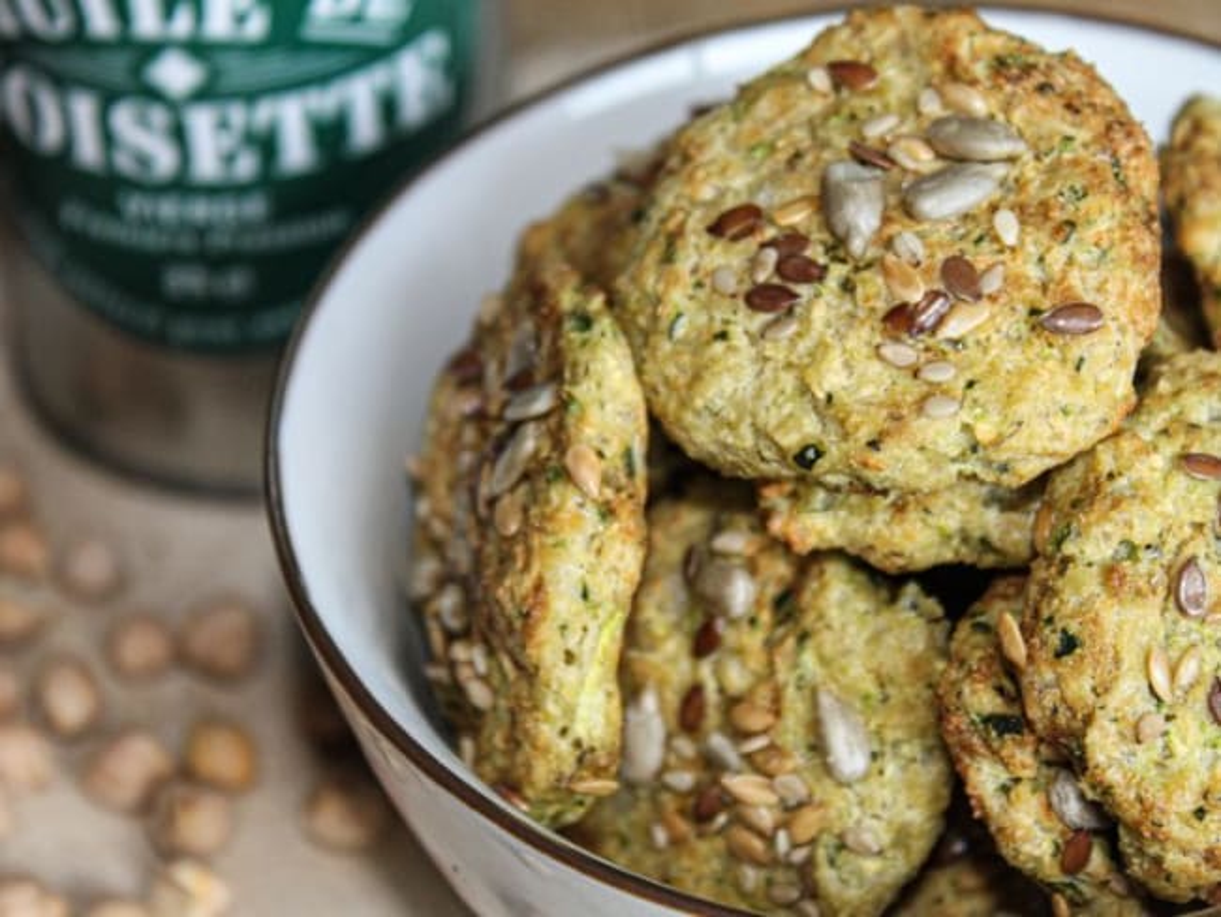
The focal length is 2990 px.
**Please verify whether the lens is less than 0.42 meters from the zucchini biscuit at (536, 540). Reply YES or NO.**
YES.

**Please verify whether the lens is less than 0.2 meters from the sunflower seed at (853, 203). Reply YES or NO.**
NO.

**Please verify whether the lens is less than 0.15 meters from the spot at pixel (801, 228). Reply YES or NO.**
NO.

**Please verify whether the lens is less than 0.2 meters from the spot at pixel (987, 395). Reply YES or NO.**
NO.

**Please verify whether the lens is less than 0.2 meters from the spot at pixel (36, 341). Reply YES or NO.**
NO.

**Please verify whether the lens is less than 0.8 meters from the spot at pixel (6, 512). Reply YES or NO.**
YES.

